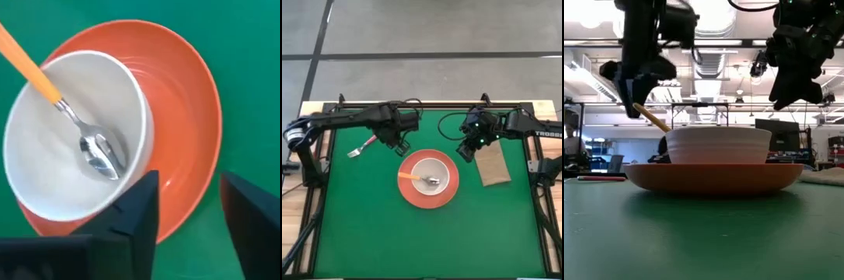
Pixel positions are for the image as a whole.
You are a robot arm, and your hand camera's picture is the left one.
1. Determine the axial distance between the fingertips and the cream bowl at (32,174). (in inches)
The cream bowl at (32,174) is 4.9 inches ahead.
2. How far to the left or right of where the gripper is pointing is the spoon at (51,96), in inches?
I'd say 4.9 inches to the left.
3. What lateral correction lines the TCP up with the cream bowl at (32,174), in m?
Roughly 0.148 metres to the left.
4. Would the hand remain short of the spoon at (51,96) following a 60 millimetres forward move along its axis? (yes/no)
yes
